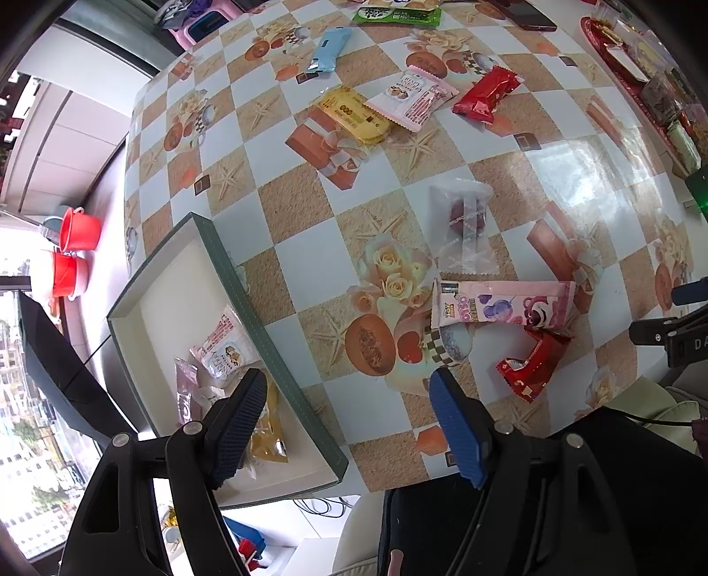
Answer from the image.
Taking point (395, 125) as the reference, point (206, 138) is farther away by 5.4 cm.
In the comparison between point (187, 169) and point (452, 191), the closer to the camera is point (452, 191).
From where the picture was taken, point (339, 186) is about 22.3 cm away.
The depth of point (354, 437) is 22.5 cm.
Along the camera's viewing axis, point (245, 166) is 24.5 cm out.
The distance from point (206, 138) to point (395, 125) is 22.9 cm.
